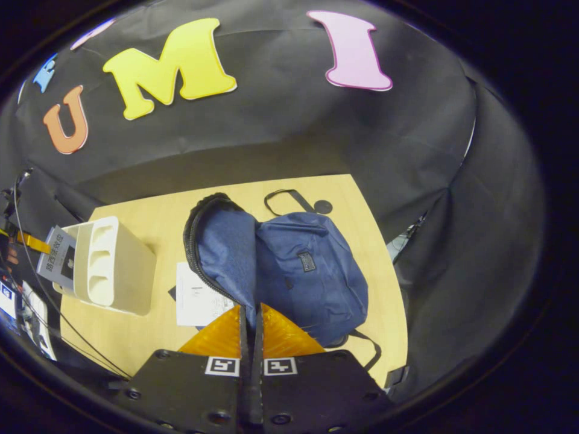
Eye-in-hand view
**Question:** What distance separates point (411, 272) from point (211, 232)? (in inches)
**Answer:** approximately 48.8 inches

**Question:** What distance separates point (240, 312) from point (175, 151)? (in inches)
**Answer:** approximately 23.2 inches

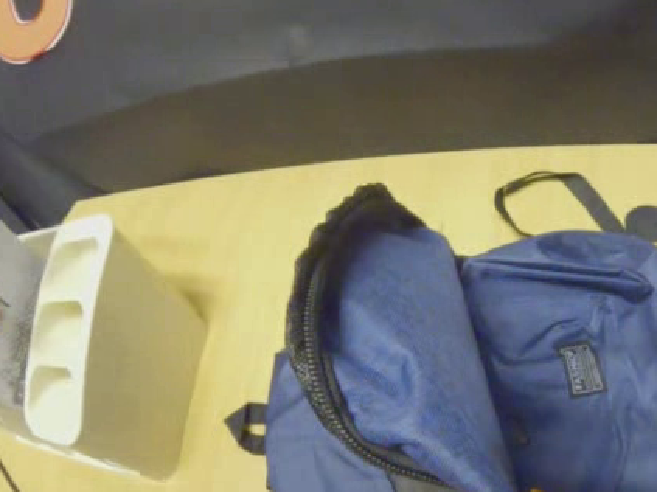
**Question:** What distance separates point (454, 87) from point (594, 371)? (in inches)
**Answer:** approximately 15.8 inches

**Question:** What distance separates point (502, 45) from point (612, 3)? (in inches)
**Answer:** approximately 5.1 inches

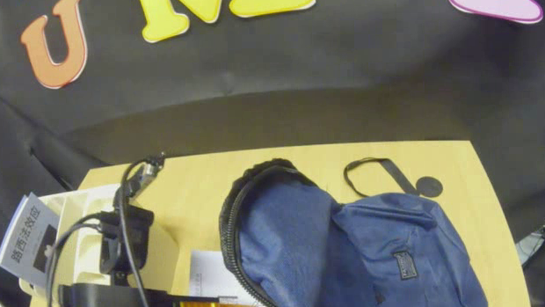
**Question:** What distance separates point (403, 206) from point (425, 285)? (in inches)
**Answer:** approximately 6.0 inches

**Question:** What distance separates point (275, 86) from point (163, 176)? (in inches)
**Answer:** approximately 16.2 inches

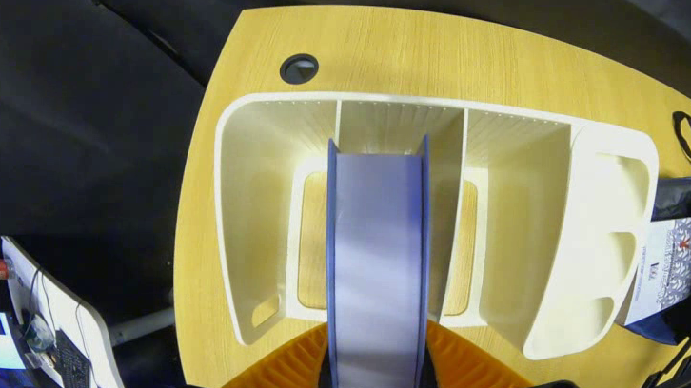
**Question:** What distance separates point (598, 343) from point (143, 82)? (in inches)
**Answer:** approximately 38.0 inches

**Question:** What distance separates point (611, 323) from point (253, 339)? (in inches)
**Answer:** approximately 13.0 inches

